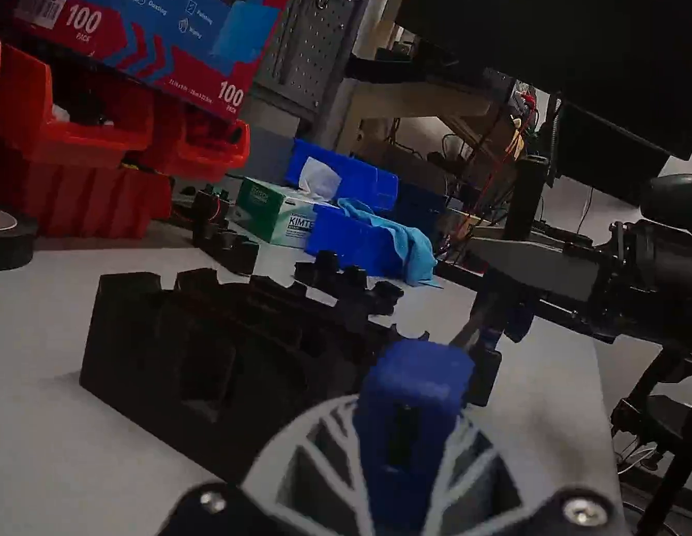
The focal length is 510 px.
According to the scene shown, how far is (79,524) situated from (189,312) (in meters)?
0.097

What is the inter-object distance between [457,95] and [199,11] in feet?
2.860

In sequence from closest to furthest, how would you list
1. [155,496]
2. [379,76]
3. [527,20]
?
[155,496], [527,20], [379,76]

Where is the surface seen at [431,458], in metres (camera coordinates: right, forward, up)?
(0.018, 0.107, -0.042)

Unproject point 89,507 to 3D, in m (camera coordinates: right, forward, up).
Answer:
(-0.096, 0.179, -0.088)

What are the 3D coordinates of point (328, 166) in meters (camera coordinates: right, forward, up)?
(-0.029, 0.806, 0.163)

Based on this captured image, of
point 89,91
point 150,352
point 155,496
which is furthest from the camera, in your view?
point 89,91

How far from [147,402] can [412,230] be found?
595mm

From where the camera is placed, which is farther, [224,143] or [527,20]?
[527,20]

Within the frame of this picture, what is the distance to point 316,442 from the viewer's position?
104mm

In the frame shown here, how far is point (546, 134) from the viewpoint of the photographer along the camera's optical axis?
170.7 cm

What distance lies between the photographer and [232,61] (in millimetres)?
463

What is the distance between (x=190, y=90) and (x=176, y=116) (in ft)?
0.125

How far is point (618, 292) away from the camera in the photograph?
11.08 inches

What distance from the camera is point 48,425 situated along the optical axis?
21.6 cm

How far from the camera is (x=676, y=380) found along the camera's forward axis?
4.948 feet

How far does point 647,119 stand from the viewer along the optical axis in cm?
83.4

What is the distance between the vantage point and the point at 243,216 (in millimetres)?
809

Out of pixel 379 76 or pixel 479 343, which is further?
pixel 379 76

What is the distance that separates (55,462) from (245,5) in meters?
0.398

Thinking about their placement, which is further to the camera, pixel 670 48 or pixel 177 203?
pixel 670 48

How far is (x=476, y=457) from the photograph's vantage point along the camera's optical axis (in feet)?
0.312

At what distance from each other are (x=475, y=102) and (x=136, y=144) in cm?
90.9
